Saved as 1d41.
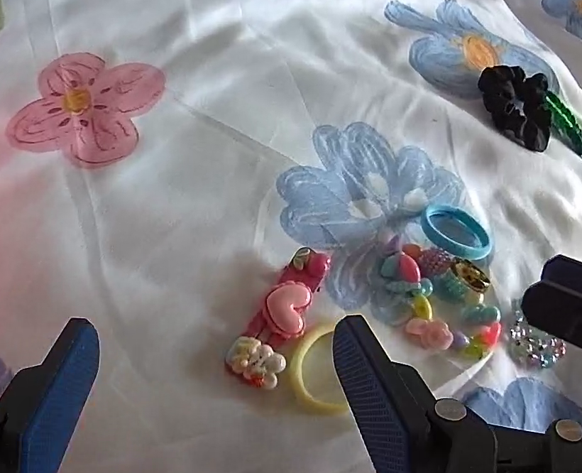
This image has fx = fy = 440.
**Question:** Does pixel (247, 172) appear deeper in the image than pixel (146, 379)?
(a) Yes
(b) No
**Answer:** a

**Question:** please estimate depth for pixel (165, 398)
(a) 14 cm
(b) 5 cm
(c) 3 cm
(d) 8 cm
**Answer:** a

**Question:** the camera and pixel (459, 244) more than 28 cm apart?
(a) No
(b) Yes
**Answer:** a

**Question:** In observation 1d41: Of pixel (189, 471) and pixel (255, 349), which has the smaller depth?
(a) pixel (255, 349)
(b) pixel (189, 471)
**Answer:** b

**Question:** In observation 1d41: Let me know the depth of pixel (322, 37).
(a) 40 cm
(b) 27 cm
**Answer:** b

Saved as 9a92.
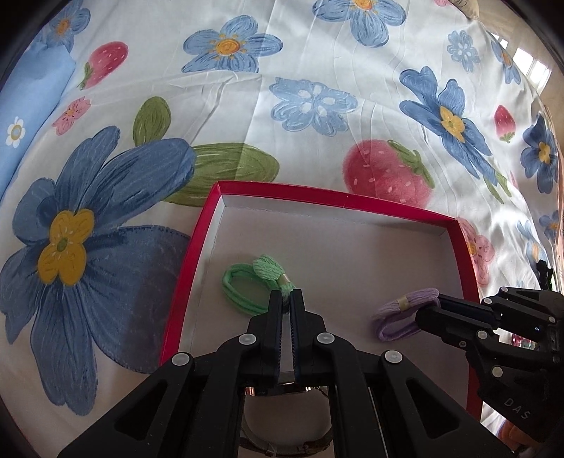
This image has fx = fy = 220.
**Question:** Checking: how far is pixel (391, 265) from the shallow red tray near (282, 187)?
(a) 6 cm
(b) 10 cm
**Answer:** b

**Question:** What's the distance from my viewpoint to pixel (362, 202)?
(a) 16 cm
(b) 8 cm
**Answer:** a

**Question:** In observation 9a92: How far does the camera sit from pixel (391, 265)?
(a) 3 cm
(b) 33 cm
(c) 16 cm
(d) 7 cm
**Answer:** c

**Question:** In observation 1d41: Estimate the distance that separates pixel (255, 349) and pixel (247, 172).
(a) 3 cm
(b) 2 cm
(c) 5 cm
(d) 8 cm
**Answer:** d

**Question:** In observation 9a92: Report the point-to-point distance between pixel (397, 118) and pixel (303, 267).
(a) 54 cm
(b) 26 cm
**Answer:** b

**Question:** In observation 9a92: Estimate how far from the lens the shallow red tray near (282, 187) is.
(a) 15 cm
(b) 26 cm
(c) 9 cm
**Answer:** a

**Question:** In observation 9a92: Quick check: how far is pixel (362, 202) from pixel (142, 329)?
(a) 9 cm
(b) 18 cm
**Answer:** b

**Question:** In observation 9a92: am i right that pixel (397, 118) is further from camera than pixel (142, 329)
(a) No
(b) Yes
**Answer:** b

